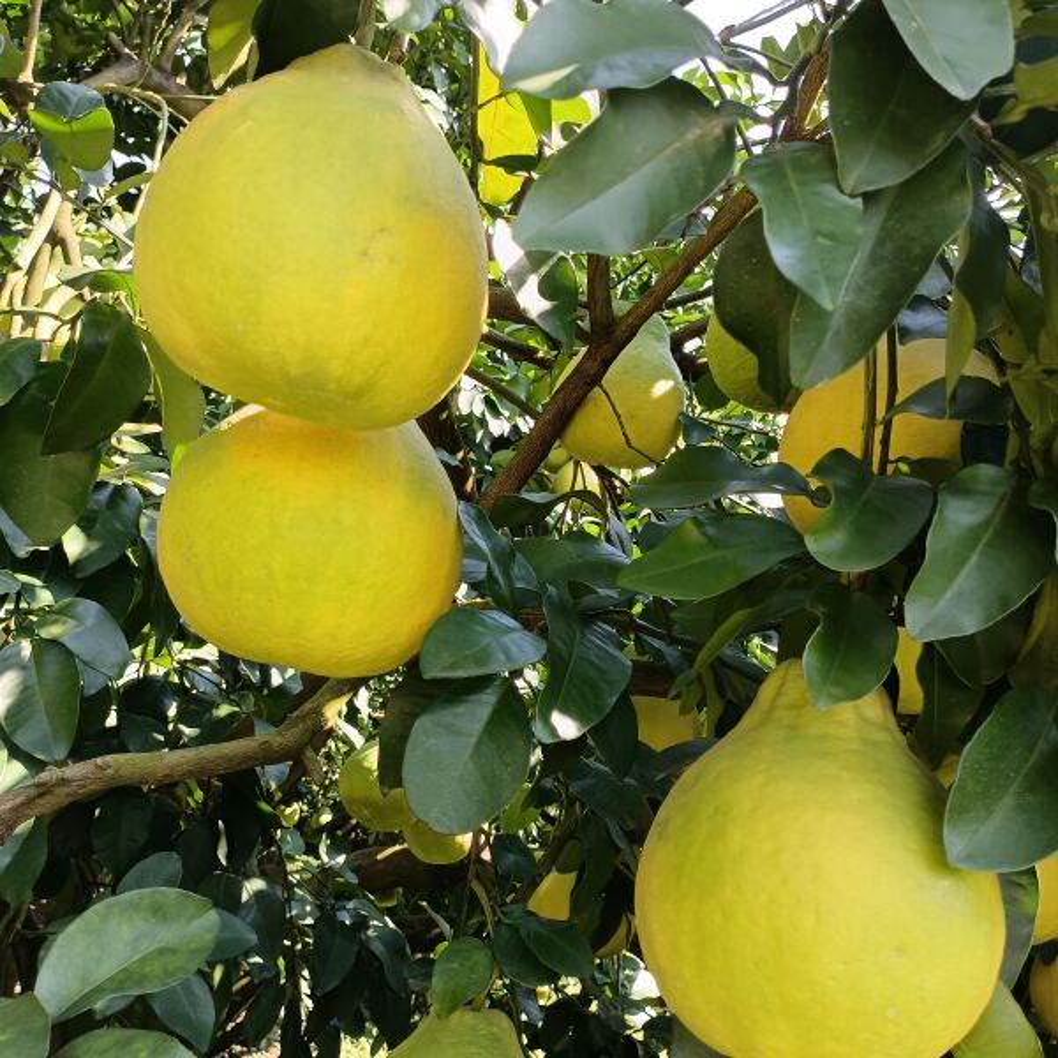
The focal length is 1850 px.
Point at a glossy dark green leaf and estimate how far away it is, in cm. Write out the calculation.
Location: (880, 267)
Edge pixels: (796, 383), (965, 150)
Size in the image = √((965 − 796)² + (383 − 150)²) = 288 px
Physical size ≈ 11.3 cm
Depth = focal length × physical size ÷ size in the image = 1850 × 11.3 ÷ 288 = 72.6 cm
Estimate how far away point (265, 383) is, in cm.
77.8
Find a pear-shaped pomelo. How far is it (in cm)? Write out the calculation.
Location: (316, 245)
Edge pixels: (267, 76), (372, 425)
Size in the image = √((372 − 267)² + (425 − 76)²) = 364 px
Physical size ≈ 15.0 cm
Depth = focal length × physical size ÷ size in the image = 1850 × 15.0 ÷ 364 = 76.2 cm
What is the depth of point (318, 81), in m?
0.778
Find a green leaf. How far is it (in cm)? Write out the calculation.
Location: (630, 171)
Edge pixels: (519, 244), (723, 111)
Size in the image = √((723 − 519)² + (244 − 111)²) = 244 px
Physical size ≈ 9.6 cm
Depth = focal length × physical size ÷ size in the image = 1850 × 9.6 ÷ 244 = 72.8 cm
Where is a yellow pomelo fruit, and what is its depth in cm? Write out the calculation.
Location: (813, 891)
Edge pixels: (736, 729), (901, 1057)
Size in the image = √((901 − 736)² + (1057 − 729)²) = 367 px
Physical size ≈ 15.3 cm
Depth = focal length × physical size ÷ size in the image = 1850 × 15.3 ÷ 367 = 77.1 cm
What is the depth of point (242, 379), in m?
0.782
